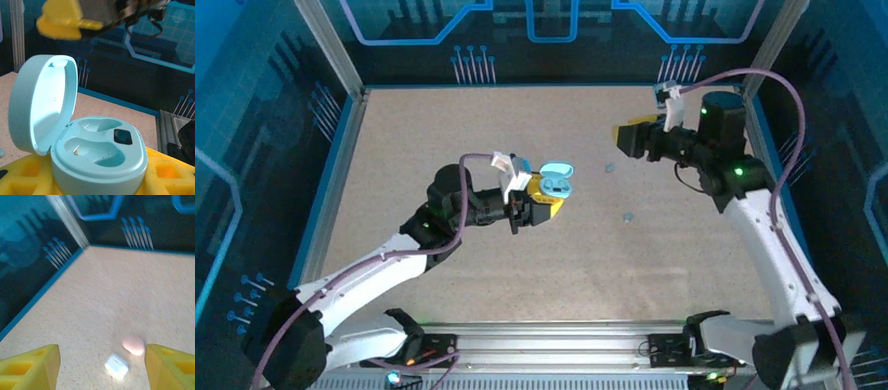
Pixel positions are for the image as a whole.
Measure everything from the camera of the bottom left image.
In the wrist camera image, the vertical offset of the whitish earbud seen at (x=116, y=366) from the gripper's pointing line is 27cm down.
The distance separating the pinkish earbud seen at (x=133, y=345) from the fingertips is 34cm.
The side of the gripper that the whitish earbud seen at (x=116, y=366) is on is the right.
